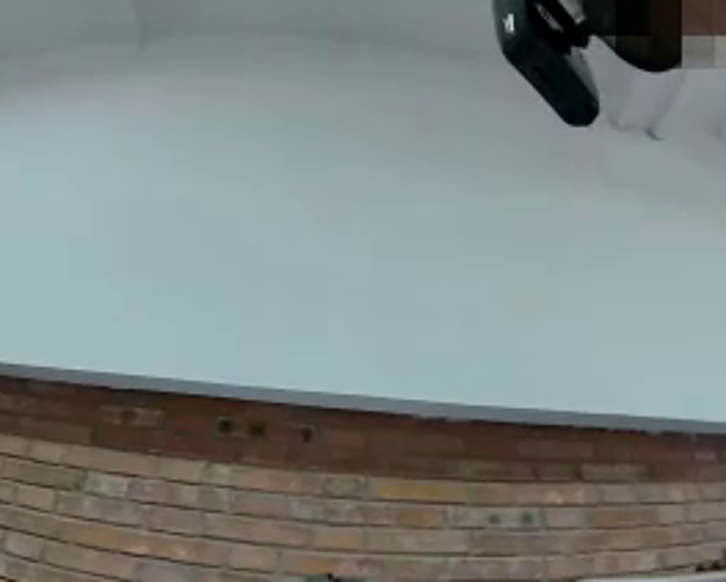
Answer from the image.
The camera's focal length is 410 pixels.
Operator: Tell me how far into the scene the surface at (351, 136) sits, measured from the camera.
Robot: about 144.0 cm
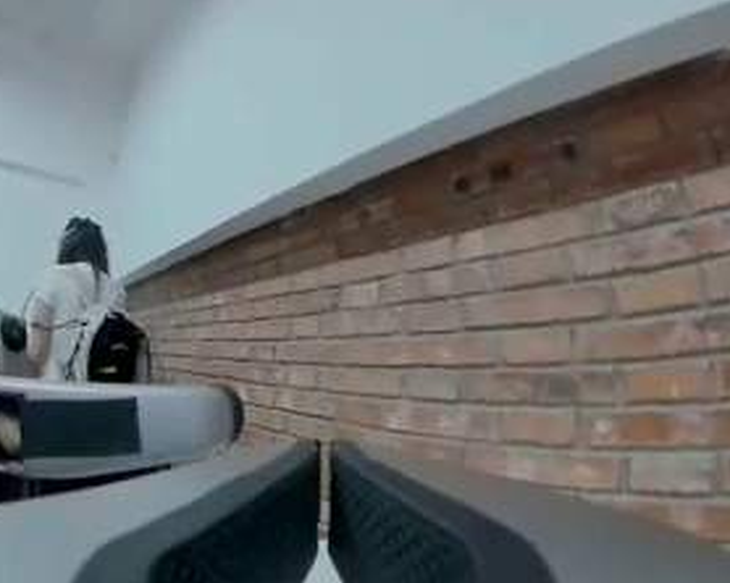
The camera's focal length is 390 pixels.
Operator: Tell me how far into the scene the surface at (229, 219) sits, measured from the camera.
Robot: about 104.6 cm
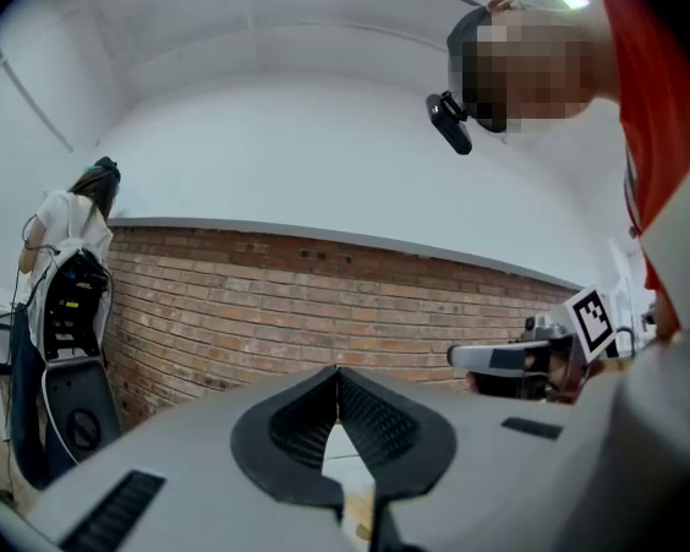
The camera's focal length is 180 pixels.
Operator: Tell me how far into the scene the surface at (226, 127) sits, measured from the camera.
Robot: about 83.3 cm
